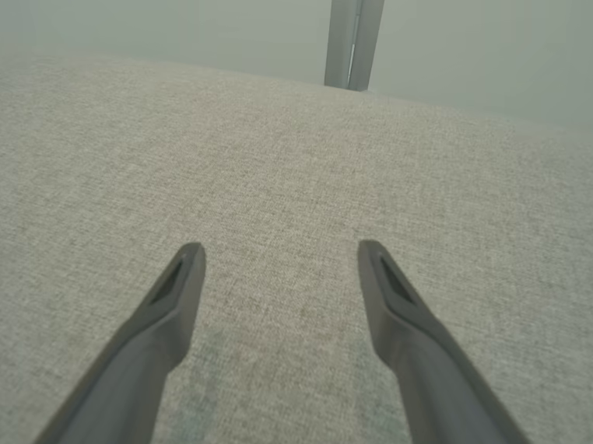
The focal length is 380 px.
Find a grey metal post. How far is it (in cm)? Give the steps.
Pixel: (352, 13)
Opposite edges: (330, 13), (381, 17)
Size in the image = √((381 − 330)² + (17 − 13)²) = 51 px
Physical size ≈ 6.6 cm
Distance = focal length × physical size / size in the image = 380 × 6.6 / 51 = 49.2 cm
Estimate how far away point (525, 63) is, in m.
0.457
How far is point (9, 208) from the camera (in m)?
0.170
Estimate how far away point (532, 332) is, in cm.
12.9
